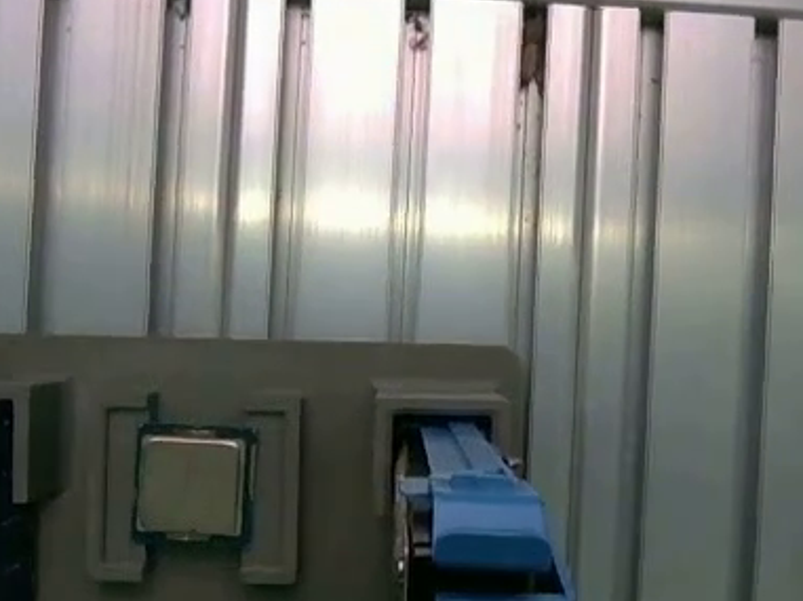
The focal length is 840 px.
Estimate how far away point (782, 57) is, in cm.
28.7
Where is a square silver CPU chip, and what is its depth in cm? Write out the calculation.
Pixel: (190, 467)
Edge pixels: (190, 541), (195, 430)
Apparent size = sqrt((195 - 190)^2 + (541 - 430)^2) = 111 px
Actual size ≈ 3.5 cm
Depth = focal length * actual size / apparent size = 840 * 3.5 / 111 = 26.5 cm
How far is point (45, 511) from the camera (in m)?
0.266
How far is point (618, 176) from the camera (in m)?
0.285
